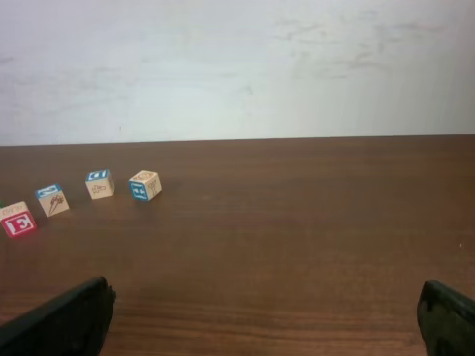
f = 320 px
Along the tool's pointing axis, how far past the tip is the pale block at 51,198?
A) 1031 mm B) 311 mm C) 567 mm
B
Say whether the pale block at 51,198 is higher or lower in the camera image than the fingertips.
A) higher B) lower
A
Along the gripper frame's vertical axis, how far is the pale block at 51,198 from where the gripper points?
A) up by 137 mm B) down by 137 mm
B
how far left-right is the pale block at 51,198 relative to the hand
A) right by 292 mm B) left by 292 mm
B
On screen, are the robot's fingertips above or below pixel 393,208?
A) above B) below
B
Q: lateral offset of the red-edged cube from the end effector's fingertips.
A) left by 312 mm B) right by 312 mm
A
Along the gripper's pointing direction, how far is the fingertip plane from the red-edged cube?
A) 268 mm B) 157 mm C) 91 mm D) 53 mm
A
